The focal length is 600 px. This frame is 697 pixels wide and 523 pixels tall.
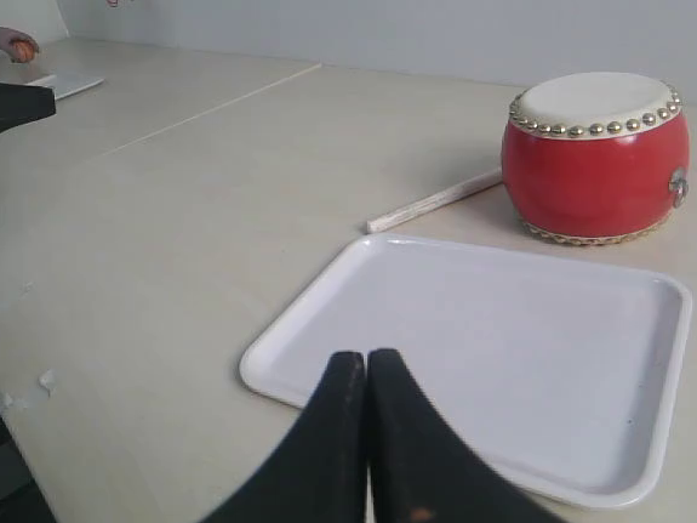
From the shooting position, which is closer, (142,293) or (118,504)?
(118,504)

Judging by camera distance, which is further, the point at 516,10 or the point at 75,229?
the point at 516,10

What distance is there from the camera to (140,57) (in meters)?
1.40

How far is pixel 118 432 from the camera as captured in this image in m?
0.40

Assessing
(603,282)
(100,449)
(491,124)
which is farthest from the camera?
(491,124)

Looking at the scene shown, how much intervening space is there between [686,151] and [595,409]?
22.6 centimetres

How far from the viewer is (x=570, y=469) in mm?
319

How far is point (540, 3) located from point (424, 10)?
18.8 centimetres

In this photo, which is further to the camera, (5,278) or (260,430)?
(5,278)

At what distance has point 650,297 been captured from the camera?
1.345ft

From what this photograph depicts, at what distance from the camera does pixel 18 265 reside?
622 mm

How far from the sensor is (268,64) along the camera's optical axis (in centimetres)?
115.4

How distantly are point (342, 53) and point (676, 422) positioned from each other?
856 millimetres

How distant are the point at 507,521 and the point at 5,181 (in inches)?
36.52

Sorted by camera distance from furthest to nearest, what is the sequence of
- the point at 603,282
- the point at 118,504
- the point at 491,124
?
the point at 491,124, the point at 603,282, the point at 118,504

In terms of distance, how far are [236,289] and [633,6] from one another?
540 mm

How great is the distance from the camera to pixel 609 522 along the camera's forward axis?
293mm

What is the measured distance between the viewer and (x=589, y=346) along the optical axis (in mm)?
386

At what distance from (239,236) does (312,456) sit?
0.53 meters

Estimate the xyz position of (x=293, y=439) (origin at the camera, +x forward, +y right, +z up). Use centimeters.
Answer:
(8.6, -0.8, -2.5)

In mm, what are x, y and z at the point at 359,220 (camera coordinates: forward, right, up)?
(578, 11, 40)

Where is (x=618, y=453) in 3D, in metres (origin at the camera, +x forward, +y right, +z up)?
(0.322, 0.142, -0.100)

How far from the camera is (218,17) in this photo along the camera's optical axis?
123.4cm
